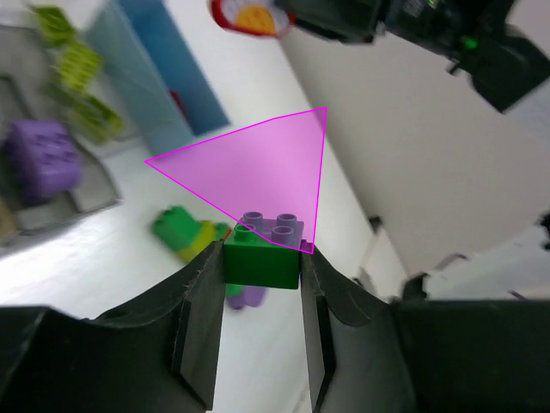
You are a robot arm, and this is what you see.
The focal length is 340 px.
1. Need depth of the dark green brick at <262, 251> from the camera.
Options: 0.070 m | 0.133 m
0.133 m
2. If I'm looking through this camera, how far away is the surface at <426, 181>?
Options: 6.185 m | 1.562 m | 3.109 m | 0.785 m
0.785 m
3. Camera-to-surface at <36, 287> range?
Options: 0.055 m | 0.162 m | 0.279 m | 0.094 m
0.279 m
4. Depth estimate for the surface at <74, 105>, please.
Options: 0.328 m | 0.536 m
0.328 m
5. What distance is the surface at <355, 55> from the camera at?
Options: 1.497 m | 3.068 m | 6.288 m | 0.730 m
0.730 m
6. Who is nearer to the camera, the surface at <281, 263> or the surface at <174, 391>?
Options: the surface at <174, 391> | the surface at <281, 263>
the surface at <174, 391>
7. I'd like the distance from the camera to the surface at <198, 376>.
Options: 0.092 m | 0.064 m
0.092 m
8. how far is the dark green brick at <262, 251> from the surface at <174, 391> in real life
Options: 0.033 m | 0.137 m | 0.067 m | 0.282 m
0.067 m
